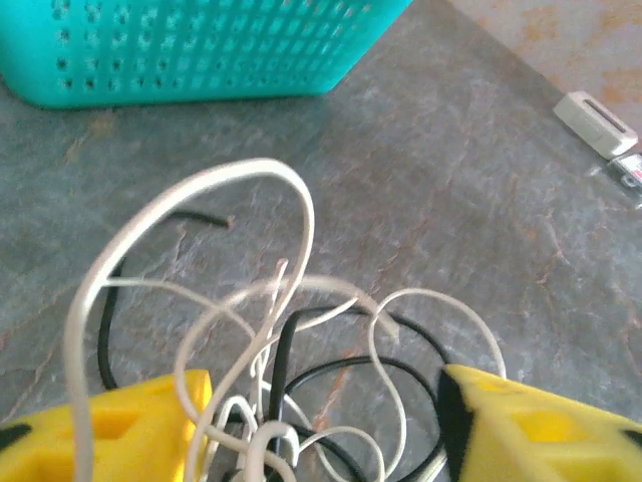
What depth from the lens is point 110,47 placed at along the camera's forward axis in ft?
0.55

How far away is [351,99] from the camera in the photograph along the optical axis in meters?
0.30

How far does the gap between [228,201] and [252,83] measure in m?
0.08

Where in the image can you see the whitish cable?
[301, 201]

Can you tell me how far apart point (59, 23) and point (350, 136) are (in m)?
0.18

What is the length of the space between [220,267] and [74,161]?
0.274ft

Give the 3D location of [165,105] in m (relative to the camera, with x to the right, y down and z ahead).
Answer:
(-0.086, -0.077, 0.222)

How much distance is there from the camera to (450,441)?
0.278 ft

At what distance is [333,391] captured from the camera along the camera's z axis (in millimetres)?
162

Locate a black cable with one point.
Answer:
[286,351]

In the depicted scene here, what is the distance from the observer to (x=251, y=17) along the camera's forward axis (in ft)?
0.60

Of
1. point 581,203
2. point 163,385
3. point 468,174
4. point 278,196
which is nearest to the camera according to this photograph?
point 163,385

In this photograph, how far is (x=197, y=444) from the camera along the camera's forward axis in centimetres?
8.9

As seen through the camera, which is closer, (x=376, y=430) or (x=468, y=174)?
(x=376, y=430)

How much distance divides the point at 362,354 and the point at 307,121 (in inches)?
6.33

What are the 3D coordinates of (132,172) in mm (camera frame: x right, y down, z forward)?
(-88, -33, 188)

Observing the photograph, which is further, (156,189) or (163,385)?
(156,189)

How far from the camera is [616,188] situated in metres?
0.40

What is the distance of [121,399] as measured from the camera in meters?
0.08
